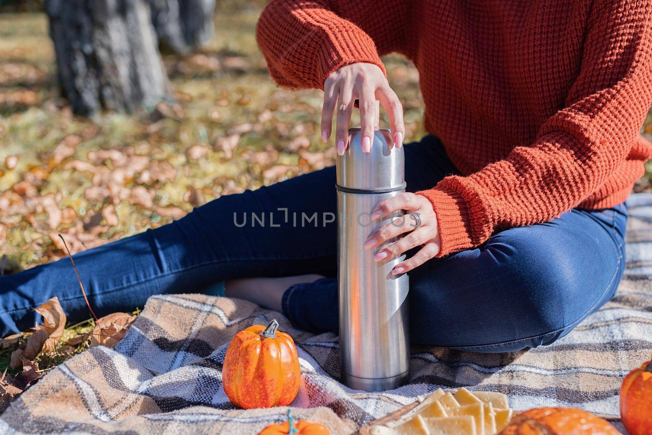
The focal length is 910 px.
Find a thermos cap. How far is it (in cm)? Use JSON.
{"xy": [371, 164], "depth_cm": 104.3}
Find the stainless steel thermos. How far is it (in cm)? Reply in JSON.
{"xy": [368, 276], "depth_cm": 108.3}
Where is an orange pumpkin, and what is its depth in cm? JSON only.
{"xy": [261, 368], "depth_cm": 105.9}
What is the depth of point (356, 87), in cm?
110.4
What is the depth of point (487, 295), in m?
1.15
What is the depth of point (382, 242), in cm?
106.3
